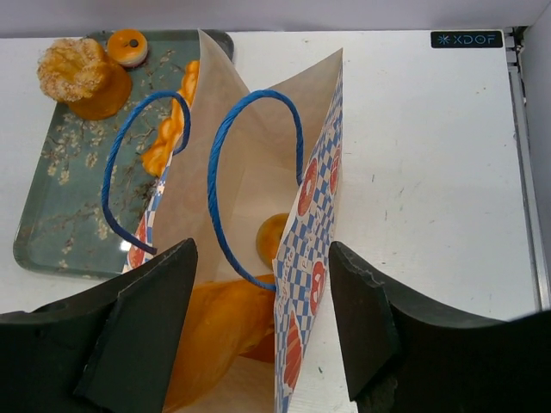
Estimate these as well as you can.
Is there more horizontal room between the blue handle at (139,244) and the right edge of the photo than between it and the left edge?
A) yes
B) no

A) yes

If you were moving the blue handle at (139,244) instead, would you move it left or right, as the camera sees it, to put it dead centre?
A) right
B) left

A) right

